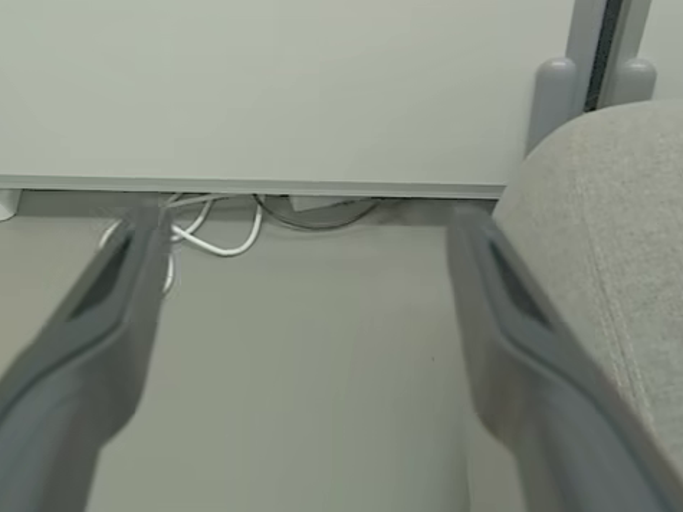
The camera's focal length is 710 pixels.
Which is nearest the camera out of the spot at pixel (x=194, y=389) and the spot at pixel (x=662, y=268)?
the spot at pixel (x=662, y=268)
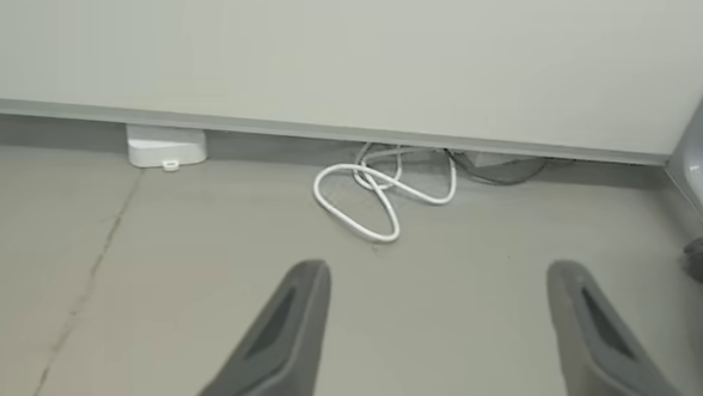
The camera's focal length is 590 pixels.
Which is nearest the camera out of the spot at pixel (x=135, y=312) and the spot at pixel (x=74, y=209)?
the spot at pixel (x=135, y=312)
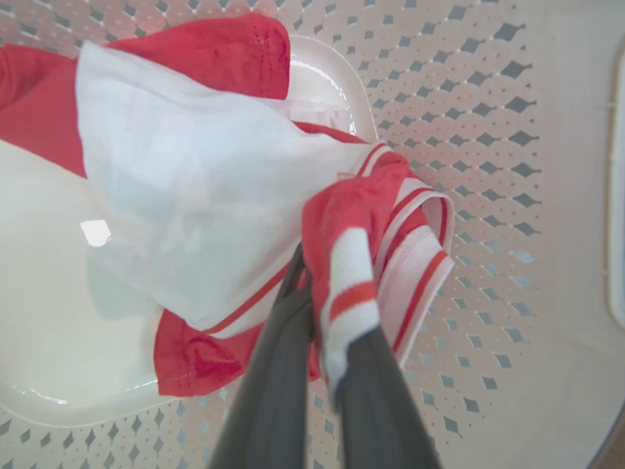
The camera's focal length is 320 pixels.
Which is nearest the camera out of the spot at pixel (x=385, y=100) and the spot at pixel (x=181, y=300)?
the spot at pixel (x=181, y=300)
